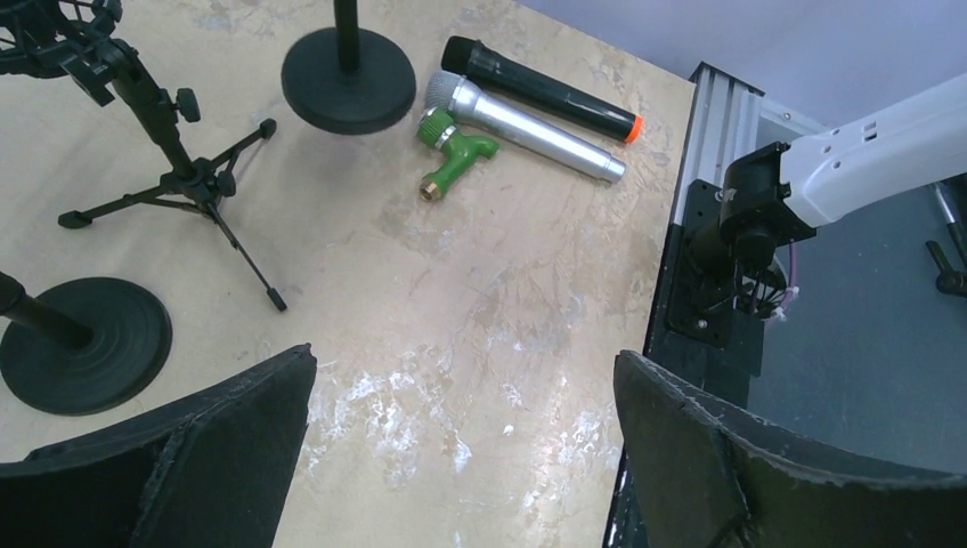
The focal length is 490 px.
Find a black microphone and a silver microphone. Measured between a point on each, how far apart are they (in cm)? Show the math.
Black microphone: pixel (471, 59), depth: about 53.4 cm
Silver microphone: pixel (454, 94), depth: about 51.2 cm
Gap across the image: about 4.9 cm
Depth gap = 53.4 - 51.2 = 2.2 cm
Straight-line distance = sqrt(gap across the image^2 + depth gap^2) = sqrt(4.9^2 + 2.2^2) = 5.4 cm
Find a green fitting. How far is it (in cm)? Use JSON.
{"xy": [461, 147], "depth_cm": 51.2}
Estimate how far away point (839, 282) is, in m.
0.58
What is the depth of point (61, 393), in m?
0.36
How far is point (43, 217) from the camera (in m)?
0.42
